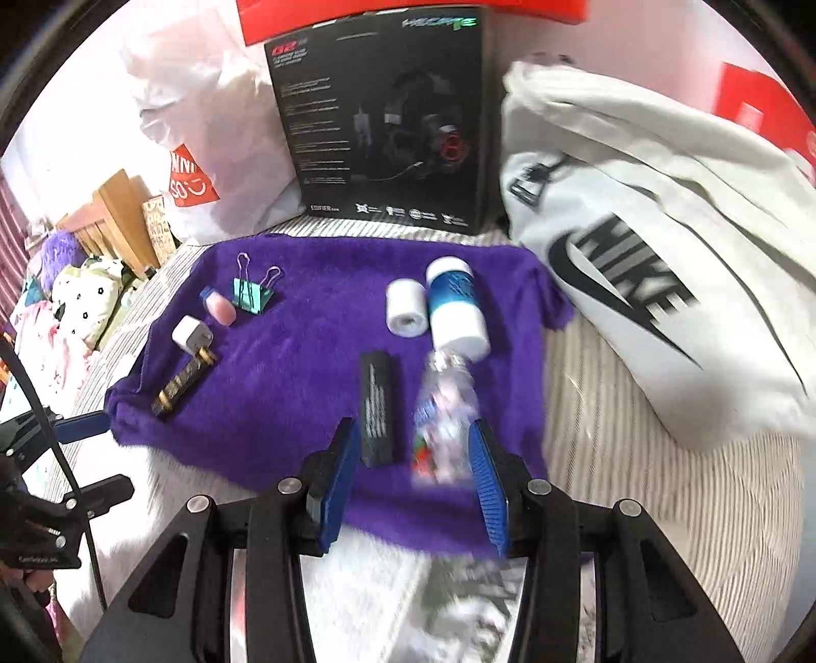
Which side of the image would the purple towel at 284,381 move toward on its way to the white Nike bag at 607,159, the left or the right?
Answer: right
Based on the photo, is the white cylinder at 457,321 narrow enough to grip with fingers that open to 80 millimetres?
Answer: yep
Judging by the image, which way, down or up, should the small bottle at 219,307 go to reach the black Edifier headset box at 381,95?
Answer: up
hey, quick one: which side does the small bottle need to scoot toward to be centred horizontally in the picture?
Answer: right
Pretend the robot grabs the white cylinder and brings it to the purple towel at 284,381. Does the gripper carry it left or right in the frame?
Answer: left
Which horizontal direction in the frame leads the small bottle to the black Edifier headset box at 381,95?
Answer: right
